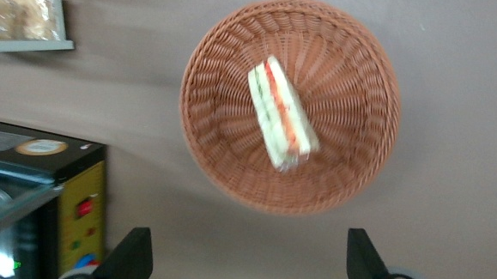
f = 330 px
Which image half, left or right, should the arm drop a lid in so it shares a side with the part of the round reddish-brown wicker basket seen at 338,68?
right
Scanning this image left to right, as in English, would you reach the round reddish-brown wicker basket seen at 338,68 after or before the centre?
after
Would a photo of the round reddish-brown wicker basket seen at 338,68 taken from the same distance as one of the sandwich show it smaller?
no
